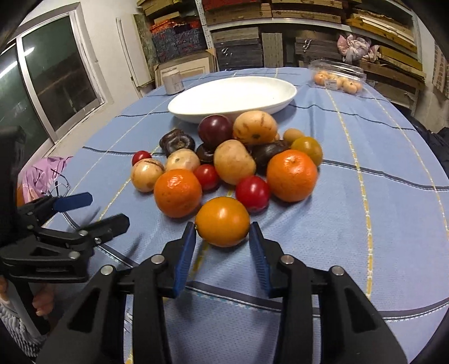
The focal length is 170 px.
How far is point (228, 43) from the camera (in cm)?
107.1
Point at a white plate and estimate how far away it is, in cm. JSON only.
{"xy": [231, 96], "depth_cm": 36.2}
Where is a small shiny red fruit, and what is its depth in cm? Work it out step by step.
Pixel: (253, 193)
Edges: (241, 180), (266, 206)
Size in pixels = sqrt((266 - 241)^2 + (206 - 180)^2) = 36 px
Actual size ≈ 3.2 cm
Depth = focal length * actual size / size in pixels = 170 * 3.2 / 36 = 15.1 cm
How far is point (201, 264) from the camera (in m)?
0.130
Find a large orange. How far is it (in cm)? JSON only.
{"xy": [292, 173], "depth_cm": 13.3}
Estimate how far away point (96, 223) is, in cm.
10.6
